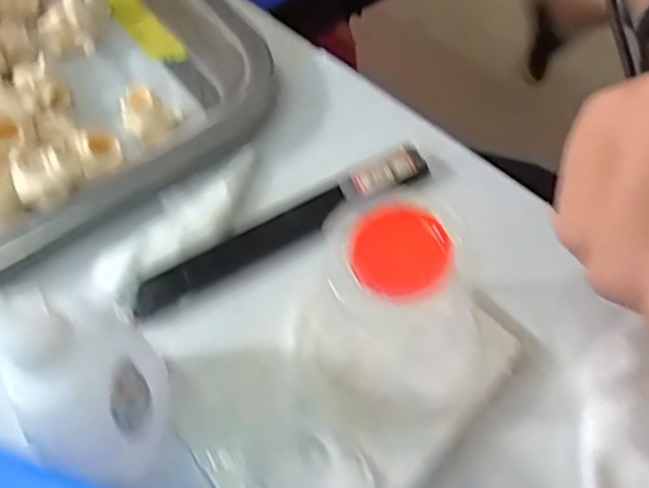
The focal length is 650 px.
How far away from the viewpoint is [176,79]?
0.292 m

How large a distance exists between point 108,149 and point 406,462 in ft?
0.517

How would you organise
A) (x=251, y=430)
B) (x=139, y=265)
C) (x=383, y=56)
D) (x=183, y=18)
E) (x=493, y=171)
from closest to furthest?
(x=251, y=430) < (x=139, y=265) < (x=493, y=171) < (x=183, y=18) < (x=383, y=56)

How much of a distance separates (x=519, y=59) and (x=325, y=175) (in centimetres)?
146.1

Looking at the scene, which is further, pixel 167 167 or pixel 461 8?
pixel 461 8

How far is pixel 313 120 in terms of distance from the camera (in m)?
0.274

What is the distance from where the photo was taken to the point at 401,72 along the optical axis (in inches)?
60.76

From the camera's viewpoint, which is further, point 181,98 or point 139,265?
point 181,98

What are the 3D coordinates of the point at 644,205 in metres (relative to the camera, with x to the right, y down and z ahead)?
(0.069, -0.008, 0.140)

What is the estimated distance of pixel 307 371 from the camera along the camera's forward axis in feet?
0.690

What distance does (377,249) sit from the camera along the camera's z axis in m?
0.163

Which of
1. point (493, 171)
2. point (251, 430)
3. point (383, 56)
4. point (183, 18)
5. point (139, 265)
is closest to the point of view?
point (251, 430)

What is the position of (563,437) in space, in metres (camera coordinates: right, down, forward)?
(0.077, 0.062, 0.209)

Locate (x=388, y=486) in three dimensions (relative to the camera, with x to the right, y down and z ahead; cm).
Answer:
(1.9, 7.2, 19.3)

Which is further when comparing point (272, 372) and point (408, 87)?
point (408, 87)

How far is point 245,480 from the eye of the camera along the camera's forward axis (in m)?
0.195

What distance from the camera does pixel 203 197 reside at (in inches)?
9.81

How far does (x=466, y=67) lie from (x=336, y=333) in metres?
1.459

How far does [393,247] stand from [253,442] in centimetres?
8.1

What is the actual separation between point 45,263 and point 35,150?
0.043 m

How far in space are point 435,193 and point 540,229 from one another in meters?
0.042

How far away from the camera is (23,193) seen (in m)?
0.233

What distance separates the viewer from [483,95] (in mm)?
1562
